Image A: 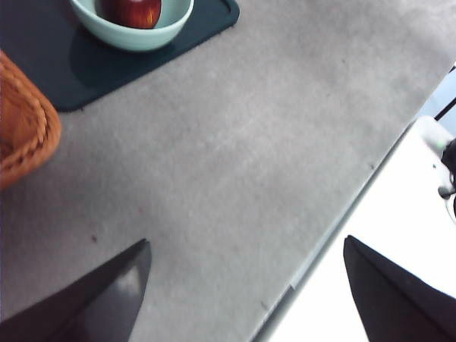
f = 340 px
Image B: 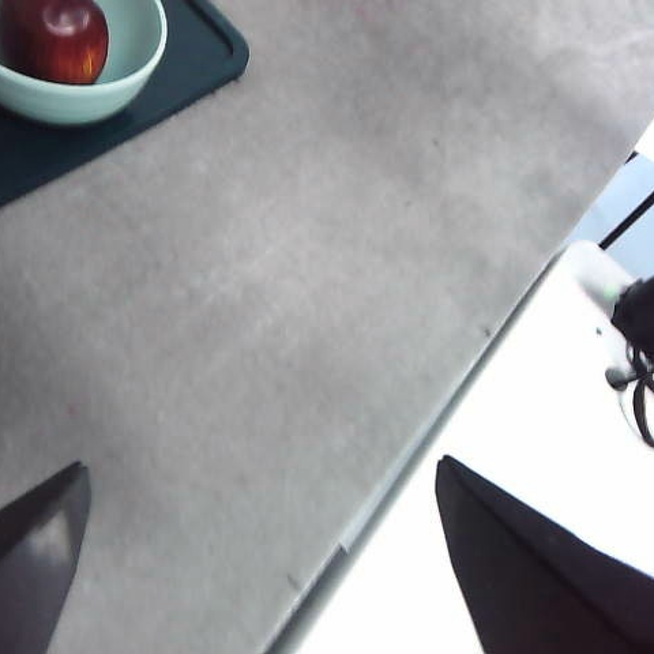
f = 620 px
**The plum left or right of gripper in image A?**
left

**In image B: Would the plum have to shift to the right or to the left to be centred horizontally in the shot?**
right

